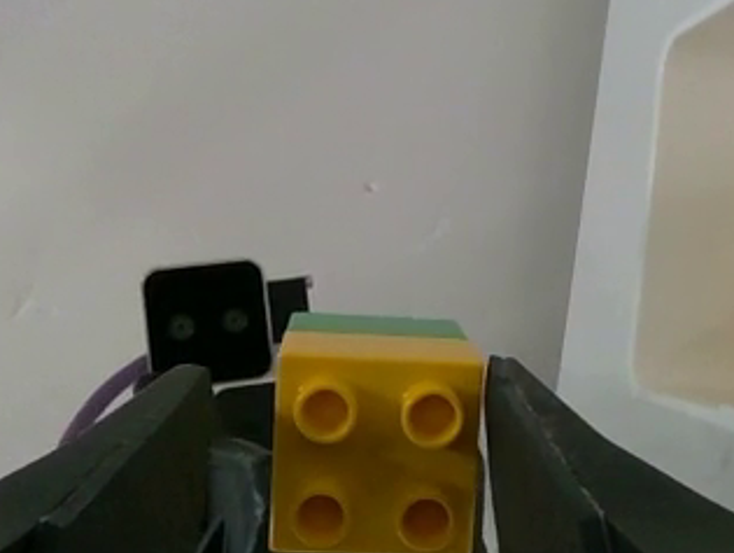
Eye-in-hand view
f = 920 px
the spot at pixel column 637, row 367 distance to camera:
0.35 meters
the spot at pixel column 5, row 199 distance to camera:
0.75 meters
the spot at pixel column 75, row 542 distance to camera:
0.08 meters
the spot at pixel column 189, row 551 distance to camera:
0.13 meters
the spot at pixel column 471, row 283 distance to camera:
0.80 meters
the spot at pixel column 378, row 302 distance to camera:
0.79 meters
